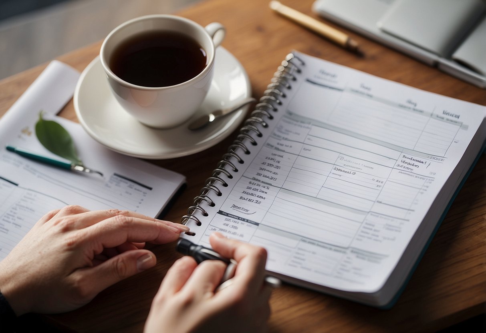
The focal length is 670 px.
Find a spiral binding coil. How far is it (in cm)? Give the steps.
Pixel: (245, 136)
Endpoints: (185, 232), (298, 57)
Apparent span = √((298 - 185)² + (232 - 57)²) = 208 px
Actual span ≈ 17.6 cm
Depth = focal length × actual span / apparent span = 670 × 17.6 / 208 = 56.7 cm
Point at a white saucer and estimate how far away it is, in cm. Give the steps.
Pixel: (155, 139)
Endpoints: (79, 121), (247, 106)
Apparent span = √((247 - 79)² + (121 - 106)²) = 169 px
Actual span ≈ 14.5 cm
Depth = focal length × actual span / apparent span = 670 × 14.5 / 169 = 57.5 cm
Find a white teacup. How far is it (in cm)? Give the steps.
Pixel: (168, 96)
Endpoints: (140, 121), (186, 18)
Apparent span = √((186 - 140)² + (121 - 18)²) = 113 px
Actual span ≈ 9.3 cm
Depth = focal length × actual span / apparent span = 670 × 9.3 / 113 = 55.1 cm
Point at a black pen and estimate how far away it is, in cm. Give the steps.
Pixel: (215, 255)
Endpoints: (177, 244), (277, 287)
Apparent span = √((277 - 177)² + (287 - 244)²) = 109 px
Actual span ≈ 7.9 cm
Depth = focal length × actual span / apparent span = 670 × 7.9 / 109 = 48.6 cm
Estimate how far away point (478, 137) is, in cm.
53.8
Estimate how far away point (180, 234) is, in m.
0.512
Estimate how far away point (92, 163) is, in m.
0.572
